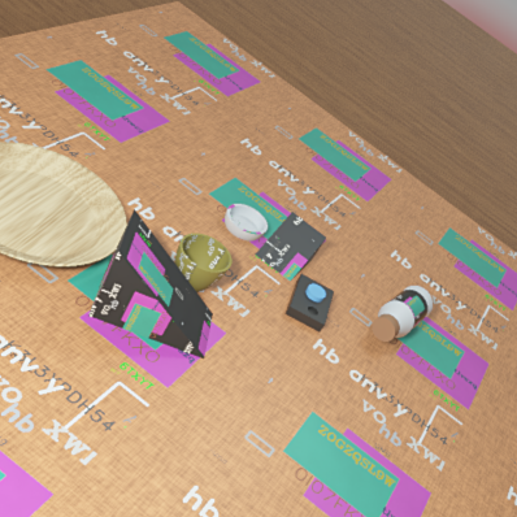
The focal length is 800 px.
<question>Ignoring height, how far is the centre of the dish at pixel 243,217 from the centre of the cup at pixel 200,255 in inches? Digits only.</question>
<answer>5</answer>
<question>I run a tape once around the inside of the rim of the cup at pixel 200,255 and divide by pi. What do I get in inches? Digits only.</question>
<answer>2</answer>
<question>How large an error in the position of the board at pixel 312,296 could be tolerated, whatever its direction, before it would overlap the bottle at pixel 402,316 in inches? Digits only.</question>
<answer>2</answer>
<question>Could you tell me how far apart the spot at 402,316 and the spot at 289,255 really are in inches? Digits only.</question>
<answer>6</answer>
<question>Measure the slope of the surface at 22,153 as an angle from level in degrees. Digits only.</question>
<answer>33</answer>
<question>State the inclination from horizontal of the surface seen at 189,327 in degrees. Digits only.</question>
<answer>37</answer>
